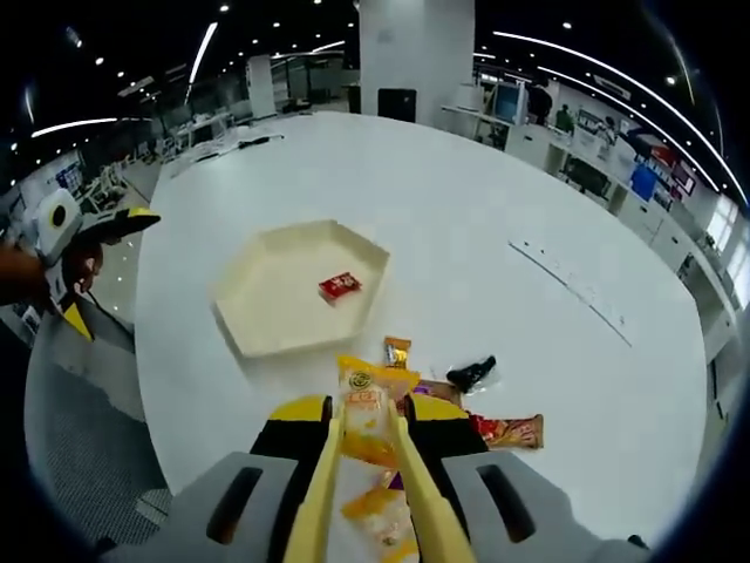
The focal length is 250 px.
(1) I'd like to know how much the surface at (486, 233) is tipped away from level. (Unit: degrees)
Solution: around 0 deg
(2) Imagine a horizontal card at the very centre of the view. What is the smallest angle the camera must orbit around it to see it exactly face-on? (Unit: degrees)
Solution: around 43 deg
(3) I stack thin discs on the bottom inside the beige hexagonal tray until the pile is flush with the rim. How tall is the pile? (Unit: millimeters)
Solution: around 26 millimeters
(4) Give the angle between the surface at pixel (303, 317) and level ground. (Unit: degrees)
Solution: around 1 deg
